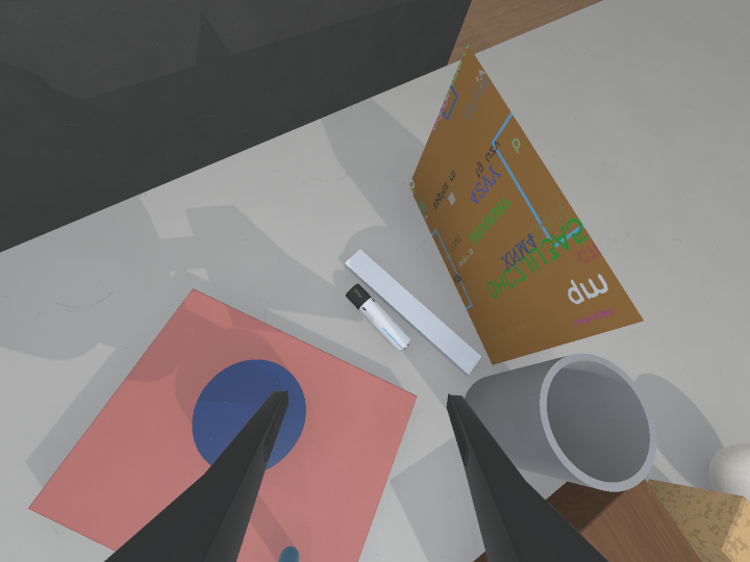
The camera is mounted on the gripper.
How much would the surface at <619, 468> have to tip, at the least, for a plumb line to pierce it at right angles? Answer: Roughly 90 deg
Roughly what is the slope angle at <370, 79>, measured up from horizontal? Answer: Roughly 90 deg
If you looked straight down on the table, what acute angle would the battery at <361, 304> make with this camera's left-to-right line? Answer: Roughly 46 deg
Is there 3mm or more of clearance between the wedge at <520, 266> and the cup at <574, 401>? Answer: Yes
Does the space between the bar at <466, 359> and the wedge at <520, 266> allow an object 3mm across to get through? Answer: Yes
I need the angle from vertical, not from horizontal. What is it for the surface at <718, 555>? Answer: Roughly 1 deg
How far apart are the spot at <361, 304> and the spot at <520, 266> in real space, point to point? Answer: Roughly 83mm
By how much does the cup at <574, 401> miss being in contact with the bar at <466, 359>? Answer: Roughly 6mm
